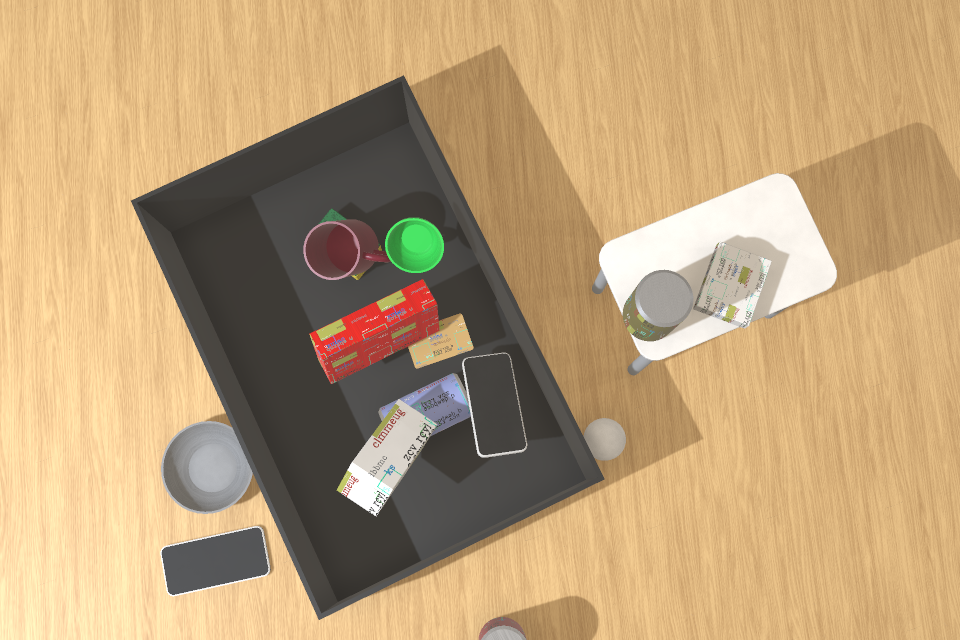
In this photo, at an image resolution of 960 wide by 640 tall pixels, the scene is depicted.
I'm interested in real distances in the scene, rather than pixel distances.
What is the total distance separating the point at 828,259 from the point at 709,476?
37.6cm

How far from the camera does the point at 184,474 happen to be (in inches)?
63.19

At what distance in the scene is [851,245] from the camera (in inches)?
65.59

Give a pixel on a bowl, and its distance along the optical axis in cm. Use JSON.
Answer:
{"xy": [205, 468], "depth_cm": 161.0}

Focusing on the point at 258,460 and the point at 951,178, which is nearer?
the point at 258,460

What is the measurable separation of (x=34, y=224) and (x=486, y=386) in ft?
2.339

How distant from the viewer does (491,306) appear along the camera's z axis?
164.9 centimetres

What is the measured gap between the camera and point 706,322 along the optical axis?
1.396m

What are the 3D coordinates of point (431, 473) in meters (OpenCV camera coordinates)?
(-0.069, 0.218, 1.610)

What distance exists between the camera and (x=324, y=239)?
160.2 cm

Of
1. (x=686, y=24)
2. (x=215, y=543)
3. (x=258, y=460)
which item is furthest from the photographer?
(x=686, y=24)

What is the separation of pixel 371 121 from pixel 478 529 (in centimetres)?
59.9

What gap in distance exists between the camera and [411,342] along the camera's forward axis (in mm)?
1555

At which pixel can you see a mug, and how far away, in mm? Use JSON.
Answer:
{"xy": [341, 249], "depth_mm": 1615}

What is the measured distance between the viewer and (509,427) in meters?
1.548

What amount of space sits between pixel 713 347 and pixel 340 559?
0.613 metres

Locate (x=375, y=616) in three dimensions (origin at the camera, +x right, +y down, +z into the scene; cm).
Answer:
(-14.6, 41.4, 158.1)

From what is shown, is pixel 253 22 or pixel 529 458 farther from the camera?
pixel 253 22

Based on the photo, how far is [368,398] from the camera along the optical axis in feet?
5.339
